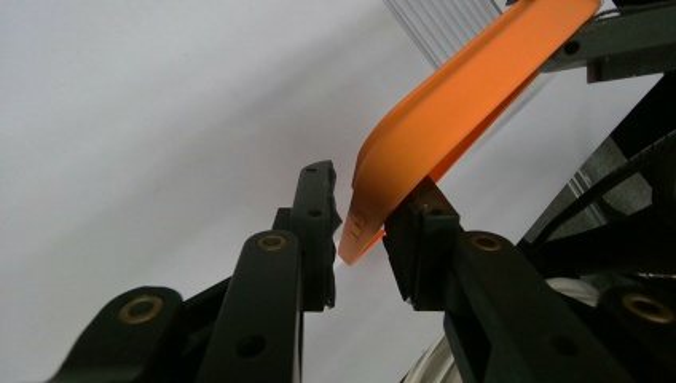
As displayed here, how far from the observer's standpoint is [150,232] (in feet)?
0.67

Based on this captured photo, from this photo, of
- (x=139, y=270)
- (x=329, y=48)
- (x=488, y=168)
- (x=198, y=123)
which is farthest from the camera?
(x=488, y=168)

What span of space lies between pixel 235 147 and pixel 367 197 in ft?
0.55

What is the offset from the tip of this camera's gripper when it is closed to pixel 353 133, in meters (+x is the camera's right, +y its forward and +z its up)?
(0.001, 0.143, 0.045)

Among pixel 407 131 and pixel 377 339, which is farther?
pixel 377 339

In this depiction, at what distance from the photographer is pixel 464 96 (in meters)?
0.07

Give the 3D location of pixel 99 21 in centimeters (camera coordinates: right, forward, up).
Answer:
(-14.7, 21.1, 10.5)

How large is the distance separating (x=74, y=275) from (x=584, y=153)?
41.0cm

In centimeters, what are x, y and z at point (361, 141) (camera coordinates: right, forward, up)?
(1.7, 25.5, 3.7)

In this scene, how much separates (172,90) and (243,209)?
88 mm

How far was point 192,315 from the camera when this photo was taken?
0.07 m

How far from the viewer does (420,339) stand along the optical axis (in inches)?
9.73

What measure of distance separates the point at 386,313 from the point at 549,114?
238mm

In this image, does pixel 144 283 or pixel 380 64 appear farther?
pixel 380 64

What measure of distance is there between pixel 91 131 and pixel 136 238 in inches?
2.68

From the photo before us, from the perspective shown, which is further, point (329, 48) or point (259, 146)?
point (329, 48)

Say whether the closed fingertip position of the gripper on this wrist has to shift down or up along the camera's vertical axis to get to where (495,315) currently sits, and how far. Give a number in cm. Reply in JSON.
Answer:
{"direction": "down", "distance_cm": 1.8}

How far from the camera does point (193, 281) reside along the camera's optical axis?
0.21 m

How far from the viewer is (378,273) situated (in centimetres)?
24.5

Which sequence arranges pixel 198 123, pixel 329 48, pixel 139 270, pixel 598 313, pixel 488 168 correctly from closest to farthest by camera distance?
pixel 598 313
pixel 139 270
pixel 198 123
pixel 329 48
pixel 488 168

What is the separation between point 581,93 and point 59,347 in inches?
17.74

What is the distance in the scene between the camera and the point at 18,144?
0.622 ft

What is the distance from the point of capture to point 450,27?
294 millimetres

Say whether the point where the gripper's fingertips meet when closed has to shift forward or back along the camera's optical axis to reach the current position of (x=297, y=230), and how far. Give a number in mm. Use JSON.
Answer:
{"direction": "back", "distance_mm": 29}

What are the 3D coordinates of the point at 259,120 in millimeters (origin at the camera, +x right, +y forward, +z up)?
(-53, 234, 48)

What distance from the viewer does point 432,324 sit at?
25.2 centimetres

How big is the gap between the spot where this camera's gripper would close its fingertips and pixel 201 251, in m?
0.14
